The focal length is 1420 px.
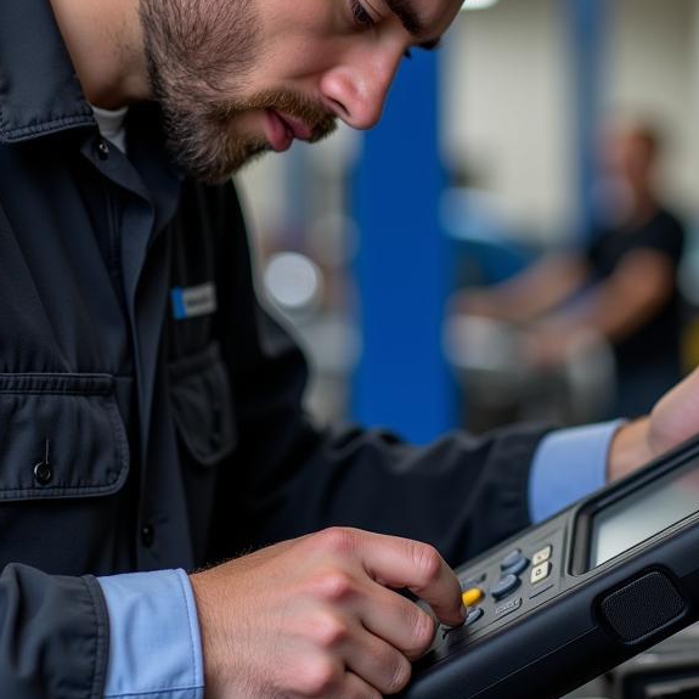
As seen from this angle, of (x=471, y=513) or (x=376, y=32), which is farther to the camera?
(x=471, y=513)

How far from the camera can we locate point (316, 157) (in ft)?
50.2

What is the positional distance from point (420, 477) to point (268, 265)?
10042mm

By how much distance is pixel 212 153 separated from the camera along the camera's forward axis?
48.6 inches

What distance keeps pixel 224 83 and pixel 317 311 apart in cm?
897

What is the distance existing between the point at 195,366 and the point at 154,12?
0.33 metres

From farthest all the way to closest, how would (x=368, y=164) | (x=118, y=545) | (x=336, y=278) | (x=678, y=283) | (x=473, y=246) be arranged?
(x=336, y=278) → (x=473, y=246) → (x=678, y=283) → (x=368, y=164) → (x=118, y=545)

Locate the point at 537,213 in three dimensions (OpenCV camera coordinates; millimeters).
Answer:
(2028, -1465, 15231)

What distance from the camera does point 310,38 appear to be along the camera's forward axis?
3.73 ft

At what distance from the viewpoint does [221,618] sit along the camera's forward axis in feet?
2.95

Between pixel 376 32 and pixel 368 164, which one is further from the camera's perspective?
pixel 368 164

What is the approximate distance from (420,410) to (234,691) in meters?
2.28

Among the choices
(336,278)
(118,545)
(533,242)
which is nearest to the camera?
(118,545)

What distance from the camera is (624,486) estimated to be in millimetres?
1129

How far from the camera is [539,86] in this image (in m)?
15.1

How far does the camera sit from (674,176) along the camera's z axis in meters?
14.3

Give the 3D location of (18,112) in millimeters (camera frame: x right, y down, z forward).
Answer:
(-251, -180, 1075)

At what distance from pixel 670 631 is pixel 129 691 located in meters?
0.34

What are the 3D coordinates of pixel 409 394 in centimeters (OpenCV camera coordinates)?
(13, 10, 316)

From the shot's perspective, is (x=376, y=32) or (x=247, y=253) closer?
(x=376, y=32)

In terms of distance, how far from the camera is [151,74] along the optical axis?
1219 mm

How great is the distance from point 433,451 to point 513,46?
14.0 meters

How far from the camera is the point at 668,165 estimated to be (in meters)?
14.2
